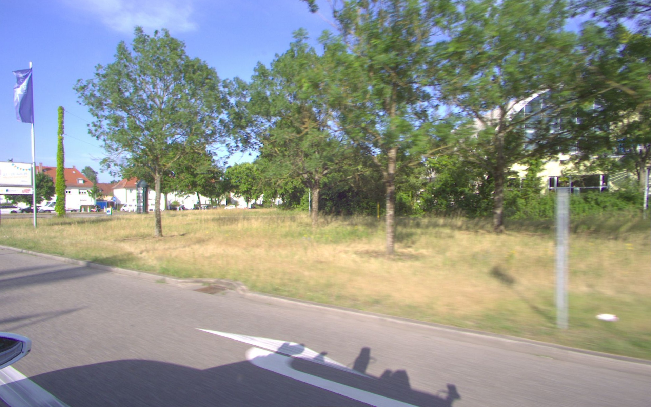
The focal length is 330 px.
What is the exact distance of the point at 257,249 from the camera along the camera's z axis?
11450mm

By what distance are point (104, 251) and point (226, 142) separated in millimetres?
6944

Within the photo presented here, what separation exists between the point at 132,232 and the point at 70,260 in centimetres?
903

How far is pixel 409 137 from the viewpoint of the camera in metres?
7.64

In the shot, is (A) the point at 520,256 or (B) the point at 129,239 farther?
(B) the point at 129,239

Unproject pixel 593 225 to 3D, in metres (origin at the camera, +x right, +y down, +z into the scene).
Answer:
(11.73, 0.64, 14.58)

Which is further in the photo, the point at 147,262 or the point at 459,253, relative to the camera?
the point at 459,253

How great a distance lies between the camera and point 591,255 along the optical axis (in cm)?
843

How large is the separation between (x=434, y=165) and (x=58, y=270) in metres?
25.7

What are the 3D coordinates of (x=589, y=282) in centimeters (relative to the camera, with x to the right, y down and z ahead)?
(524, 139, 663)

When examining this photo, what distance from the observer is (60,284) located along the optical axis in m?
6.71

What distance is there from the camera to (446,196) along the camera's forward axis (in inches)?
1099

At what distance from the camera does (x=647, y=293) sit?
574cm

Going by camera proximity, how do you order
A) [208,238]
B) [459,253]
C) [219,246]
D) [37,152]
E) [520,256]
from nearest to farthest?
[520,256] < [459,253] < [219,246] < [208,238] < [37,152]

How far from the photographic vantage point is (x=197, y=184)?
176ft

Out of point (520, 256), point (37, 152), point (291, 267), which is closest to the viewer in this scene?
point (291, 267)

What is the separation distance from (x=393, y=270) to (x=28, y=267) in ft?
30.9

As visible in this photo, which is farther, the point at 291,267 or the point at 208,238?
the point at 208,238

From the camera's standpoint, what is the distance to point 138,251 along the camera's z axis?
11.1 metres

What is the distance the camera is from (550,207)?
2378cm

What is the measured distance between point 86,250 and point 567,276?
1289 cm

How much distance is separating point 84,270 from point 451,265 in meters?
9.15

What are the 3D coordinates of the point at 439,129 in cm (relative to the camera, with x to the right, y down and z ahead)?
(276, -188, 811)
